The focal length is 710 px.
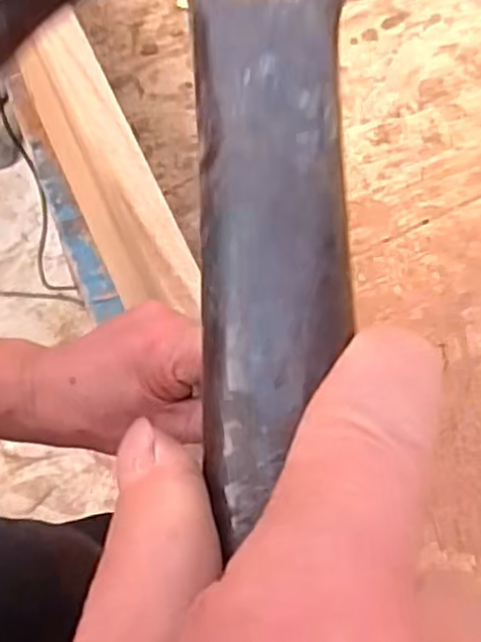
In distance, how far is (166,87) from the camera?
647 mm

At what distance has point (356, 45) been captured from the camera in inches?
25.25

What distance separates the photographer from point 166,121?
632mm

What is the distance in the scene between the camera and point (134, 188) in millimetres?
502

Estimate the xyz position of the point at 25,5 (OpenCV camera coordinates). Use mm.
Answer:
(-44, -64, 169)

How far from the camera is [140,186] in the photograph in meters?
0.501

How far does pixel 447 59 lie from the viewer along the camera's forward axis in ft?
2.057

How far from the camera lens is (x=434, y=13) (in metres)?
0.650

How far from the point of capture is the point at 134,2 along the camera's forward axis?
0.681m

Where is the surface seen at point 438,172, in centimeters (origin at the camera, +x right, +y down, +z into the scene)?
(16.2, -11.6, 58.3)

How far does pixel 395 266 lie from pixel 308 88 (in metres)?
0.422

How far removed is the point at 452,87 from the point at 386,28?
83 mm

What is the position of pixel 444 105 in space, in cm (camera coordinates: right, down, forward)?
(17.2, -17.4, 60.9)

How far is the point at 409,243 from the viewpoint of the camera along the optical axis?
22.08 inches
